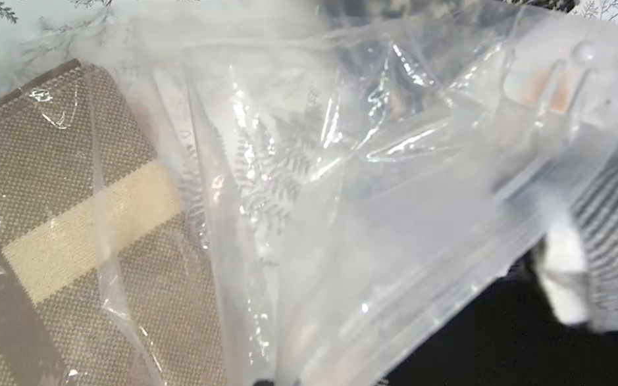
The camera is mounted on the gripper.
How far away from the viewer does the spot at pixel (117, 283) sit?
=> About 9.0 inches.
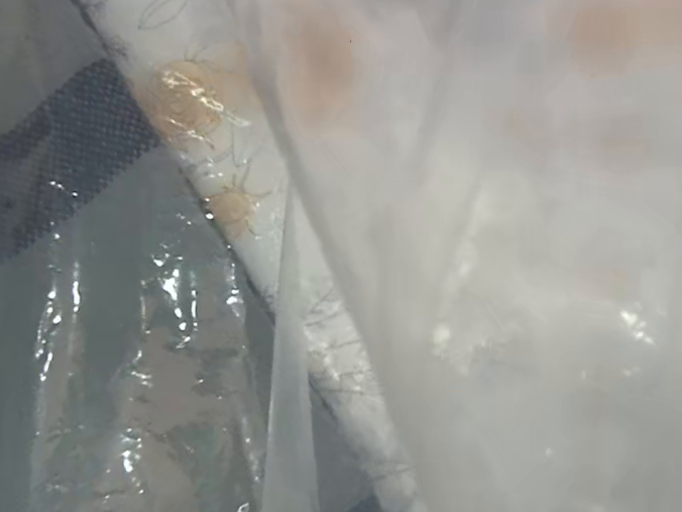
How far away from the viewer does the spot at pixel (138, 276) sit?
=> About 9.3 inches.
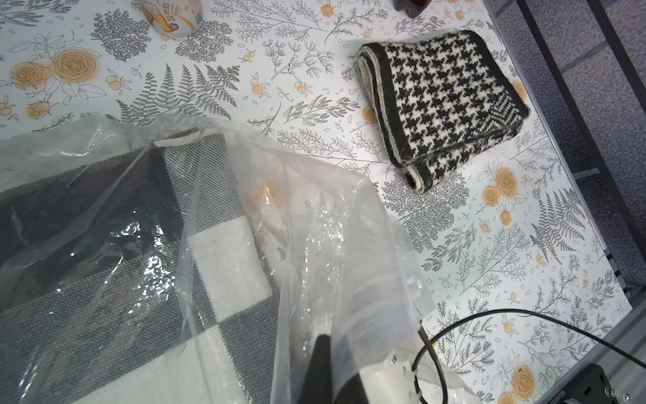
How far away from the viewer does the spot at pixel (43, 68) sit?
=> About 11.1 inches.
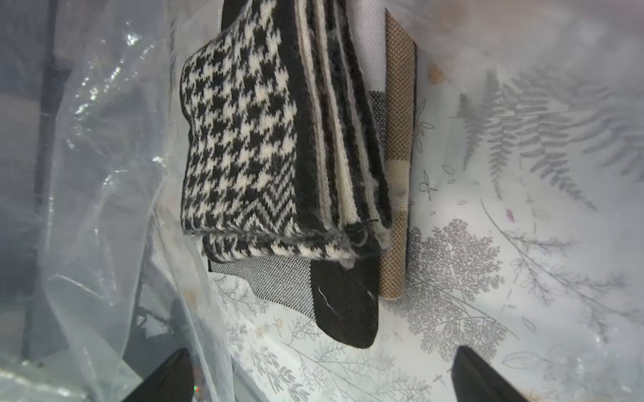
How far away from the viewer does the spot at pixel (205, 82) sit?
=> About 10.1 inches.
